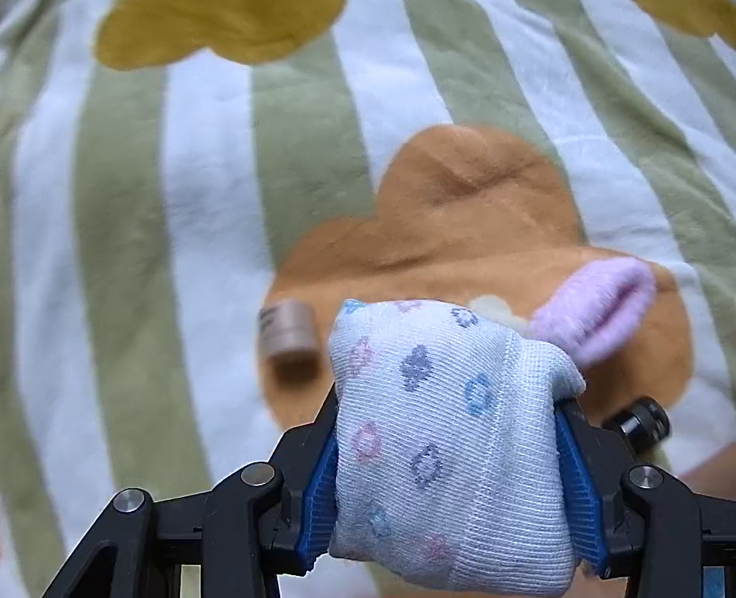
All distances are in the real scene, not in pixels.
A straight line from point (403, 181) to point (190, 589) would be 29.2 cm long.
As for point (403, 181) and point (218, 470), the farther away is point (403, 181).
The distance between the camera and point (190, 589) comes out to 21.8 cm.
